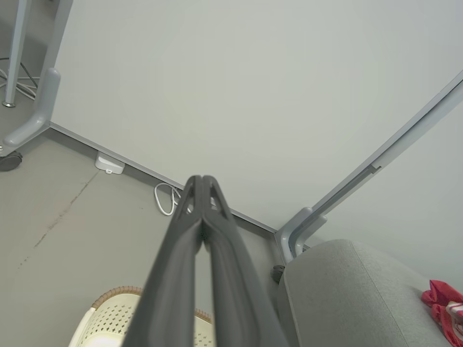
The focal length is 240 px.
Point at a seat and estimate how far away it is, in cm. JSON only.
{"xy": [343, 294], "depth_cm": 52.6}
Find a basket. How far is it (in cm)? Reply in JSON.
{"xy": [111, 317], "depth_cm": 43.5}
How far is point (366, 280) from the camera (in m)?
0.519
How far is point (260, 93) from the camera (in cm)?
66.9
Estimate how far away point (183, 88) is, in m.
0.664
